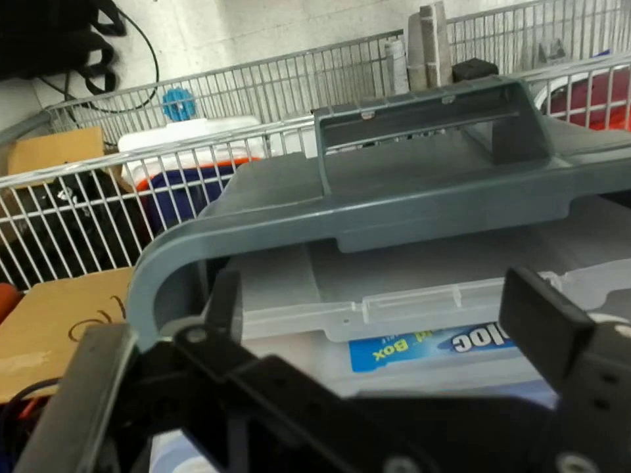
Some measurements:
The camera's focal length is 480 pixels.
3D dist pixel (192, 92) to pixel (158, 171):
60.4 cm
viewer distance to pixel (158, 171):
59.2 cm
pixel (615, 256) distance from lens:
31.6 cm
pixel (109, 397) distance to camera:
9.0 cm
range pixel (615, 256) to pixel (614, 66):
27.0 cm
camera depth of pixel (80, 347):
10.5 cm
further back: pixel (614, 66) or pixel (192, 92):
pixel (192, 92)
